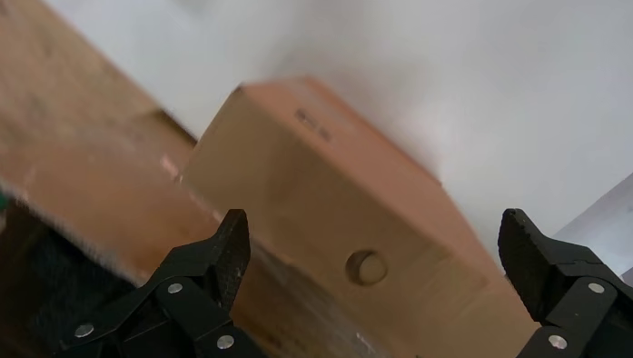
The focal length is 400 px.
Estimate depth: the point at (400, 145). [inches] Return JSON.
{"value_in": 15.8}
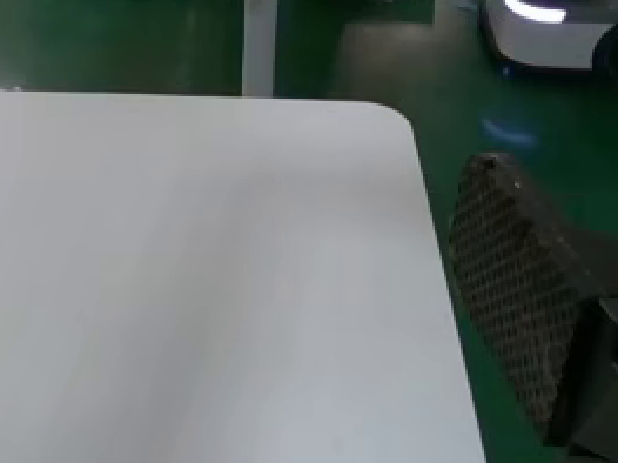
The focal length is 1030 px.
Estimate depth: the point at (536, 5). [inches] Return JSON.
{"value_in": 70.1}
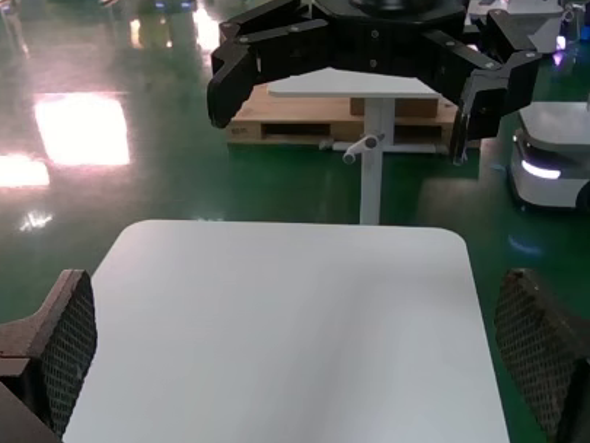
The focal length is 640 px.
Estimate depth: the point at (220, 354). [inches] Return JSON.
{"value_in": 26.7}
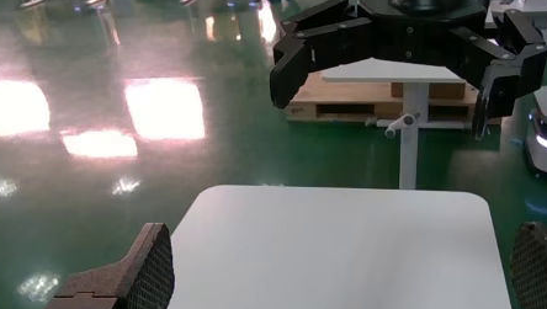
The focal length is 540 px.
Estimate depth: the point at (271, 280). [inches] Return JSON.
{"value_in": 27.9}
